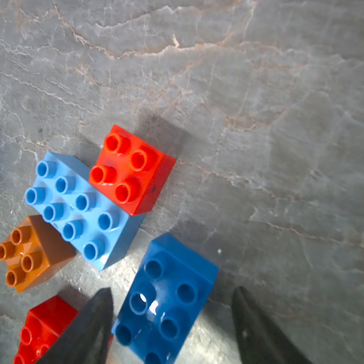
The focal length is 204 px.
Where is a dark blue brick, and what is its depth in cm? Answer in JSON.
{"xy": [179, 271], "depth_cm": 8.5}
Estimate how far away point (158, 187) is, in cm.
10.7
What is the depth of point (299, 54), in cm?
9.2
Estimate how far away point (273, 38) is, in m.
0.096
